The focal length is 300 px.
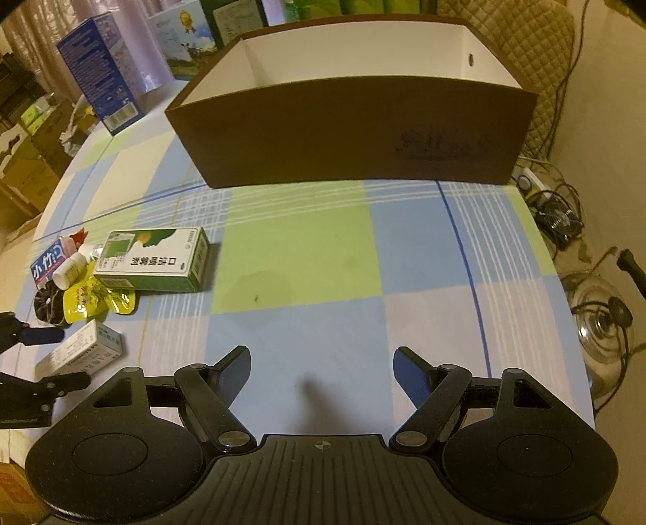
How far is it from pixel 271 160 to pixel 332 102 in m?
0.10

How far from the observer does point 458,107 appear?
0.663 ft

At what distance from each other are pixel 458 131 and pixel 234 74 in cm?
32.5

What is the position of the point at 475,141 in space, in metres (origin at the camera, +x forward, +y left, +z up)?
(0.230, -0.140, 0.126)

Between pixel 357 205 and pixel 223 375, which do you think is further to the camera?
pixel 357 205

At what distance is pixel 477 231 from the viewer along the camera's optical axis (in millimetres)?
251

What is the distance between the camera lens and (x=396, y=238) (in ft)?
0.86

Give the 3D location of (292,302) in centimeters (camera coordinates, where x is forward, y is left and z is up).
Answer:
(24.8, 2.4, -1.9)

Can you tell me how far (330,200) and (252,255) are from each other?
0.09 m

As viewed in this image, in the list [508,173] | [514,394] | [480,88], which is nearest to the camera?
[514,394]

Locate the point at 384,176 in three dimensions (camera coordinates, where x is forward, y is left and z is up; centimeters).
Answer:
(29.2, -6.4, 10.6)

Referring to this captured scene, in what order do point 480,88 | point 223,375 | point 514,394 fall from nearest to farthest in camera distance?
point 514,394
point 223,375
point 480,88

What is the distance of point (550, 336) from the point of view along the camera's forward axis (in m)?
0.19

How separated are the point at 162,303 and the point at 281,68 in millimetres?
396

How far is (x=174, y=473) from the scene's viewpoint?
43 mm

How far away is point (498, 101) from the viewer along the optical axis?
0.609 feet

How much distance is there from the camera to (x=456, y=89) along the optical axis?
18.7 centimetres

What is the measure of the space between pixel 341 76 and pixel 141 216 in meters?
0.37

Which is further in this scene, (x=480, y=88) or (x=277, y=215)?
(x=277, y=215)

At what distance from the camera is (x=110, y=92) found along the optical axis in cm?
41.6

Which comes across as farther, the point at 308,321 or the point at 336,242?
the point at 336,242

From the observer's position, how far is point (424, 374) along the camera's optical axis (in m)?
0.10

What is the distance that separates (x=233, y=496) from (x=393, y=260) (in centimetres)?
23.0
